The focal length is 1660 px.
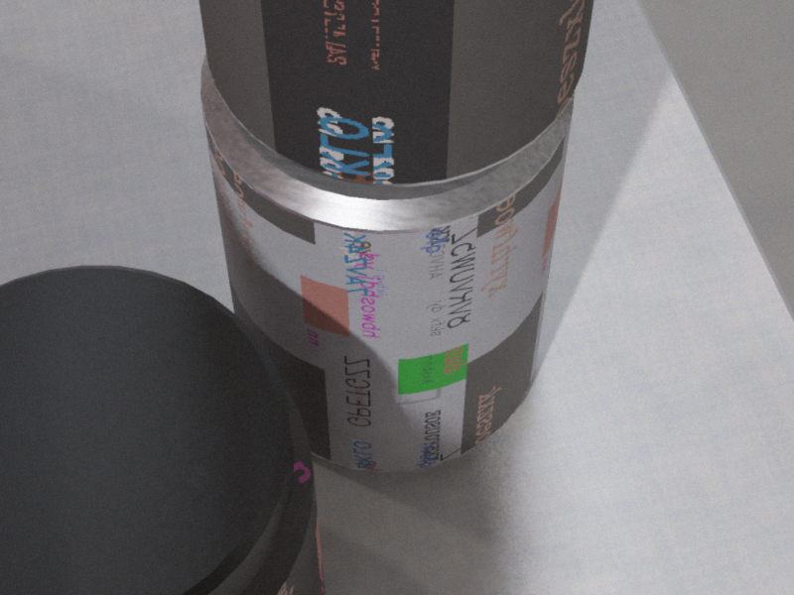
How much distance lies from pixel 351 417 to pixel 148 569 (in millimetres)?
97

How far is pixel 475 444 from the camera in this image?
1.301 ft

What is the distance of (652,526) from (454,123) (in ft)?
0.465

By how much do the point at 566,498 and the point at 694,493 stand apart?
0.101 ft

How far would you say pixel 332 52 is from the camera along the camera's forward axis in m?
0.274

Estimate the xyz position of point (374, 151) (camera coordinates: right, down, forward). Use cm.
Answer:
(-0.4, -2.6, 29.5)

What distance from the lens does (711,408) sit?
1.342 feet

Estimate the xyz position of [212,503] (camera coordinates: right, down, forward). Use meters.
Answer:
(-0.032, 0.036, 0.290)

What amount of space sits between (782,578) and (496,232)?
123mm

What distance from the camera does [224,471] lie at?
0.963 feet

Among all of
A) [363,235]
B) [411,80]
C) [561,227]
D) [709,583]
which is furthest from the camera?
[561,227]

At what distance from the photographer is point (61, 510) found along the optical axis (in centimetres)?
28.9

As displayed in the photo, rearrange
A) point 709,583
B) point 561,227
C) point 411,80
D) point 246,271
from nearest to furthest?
point 411,80, point 246,271, point 709,583, point 561,227

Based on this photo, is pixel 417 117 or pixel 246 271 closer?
pixel 417 117

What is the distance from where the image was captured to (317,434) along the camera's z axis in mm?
387

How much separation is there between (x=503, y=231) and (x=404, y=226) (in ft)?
0.077

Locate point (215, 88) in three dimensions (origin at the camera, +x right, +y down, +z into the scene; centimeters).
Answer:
(-3.5, -4.1, 32.3)

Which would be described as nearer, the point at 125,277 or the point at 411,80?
the point at 411,80

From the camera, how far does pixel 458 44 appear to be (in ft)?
0.894

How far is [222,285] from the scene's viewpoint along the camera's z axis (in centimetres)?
42.8

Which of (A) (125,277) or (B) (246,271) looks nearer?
(A) (125,277)

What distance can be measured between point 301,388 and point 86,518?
9.0 centimetres

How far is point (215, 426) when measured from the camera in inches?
11.74
